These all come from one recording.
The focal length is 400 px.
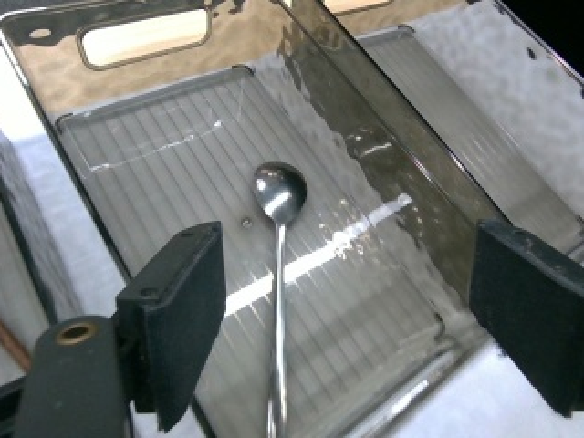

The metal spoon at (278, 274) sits 242 millimetres from the camera.
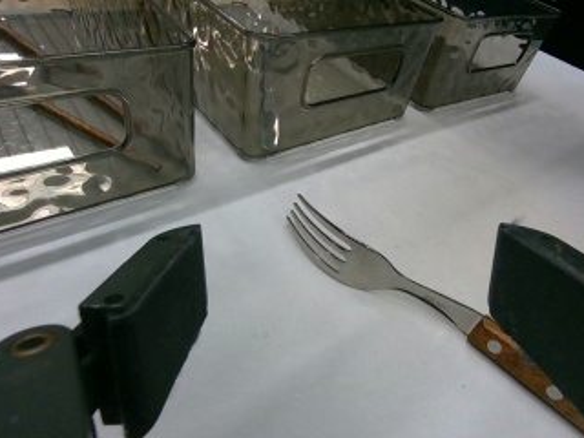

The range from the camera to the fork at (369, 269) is 193 millimetres.
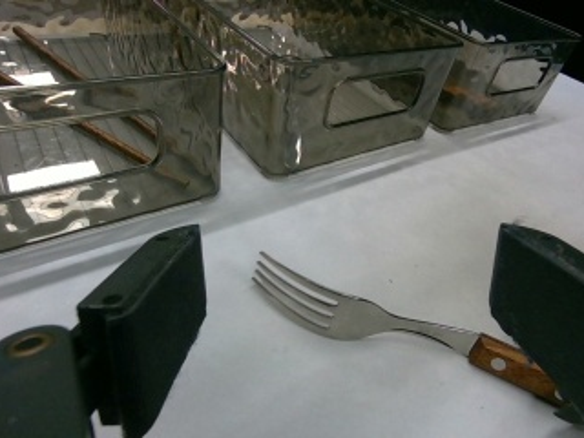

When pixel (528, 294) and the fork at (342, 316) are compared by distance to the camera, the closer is pixel (528, 294).
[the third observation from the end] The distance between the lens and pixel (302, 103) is 293 millimetres.
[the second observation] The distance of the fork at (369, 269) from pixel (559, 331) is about 119 millimetres.
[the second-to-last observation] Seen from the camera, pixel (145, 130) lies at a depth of 185 millimetres.
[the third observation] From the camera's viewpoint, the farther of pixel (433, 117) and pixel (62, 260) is pixel (433, 117).
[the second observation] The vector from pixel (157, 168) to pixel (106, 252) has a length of 49 millimetres.
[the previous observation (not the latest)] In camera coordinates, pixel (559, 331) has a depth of 75 millimetres.
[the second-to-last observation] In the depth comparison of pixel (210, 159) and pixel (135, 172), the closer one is pixel (135, 172).
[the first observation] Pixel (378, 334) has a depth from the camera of 238 millimetres.
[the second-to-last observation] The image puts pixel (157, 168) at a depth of 203 millimetres.
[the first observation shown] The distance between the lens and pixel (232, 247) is 249 millimetres.
